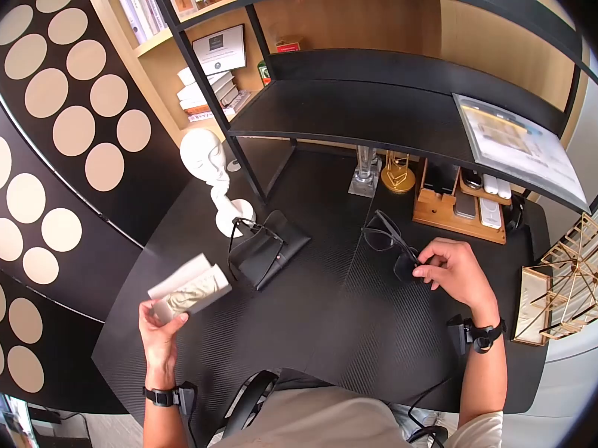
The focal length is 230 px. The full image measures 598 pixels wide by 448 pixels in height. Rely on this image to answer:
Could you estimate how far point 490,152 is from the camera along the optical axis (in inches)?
9.45

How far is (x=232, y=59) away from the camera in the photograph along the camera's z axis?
76.5 centimetres

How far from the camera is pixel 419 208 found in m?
0.501

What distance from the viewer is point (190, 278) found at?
0.422 m

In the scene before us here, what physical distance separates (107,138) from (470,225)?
3.380 feet

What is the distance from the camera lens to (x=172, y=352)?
32.8 centimetres

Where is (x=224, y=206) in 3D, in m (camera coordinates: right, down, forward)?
(-0.173, -0.040, 0.511)

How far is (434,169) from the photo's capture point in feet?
2.051

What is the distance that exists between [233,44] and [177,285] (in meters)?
0.954

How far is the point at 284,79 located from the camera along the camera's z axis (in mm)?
491

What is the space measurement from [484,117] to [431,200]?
247 mm

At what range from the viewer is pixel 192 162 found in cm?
40.3

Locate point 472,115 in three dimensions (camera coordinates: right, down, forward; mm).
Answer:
(330, -202, 300)

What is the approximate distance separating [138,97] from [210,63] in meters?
0.419

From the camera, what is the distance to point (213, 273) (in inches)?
17.34

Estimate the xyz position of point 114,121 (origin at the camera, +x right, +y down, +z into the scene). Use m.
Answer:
(-0.570, -0.326, 0.486)
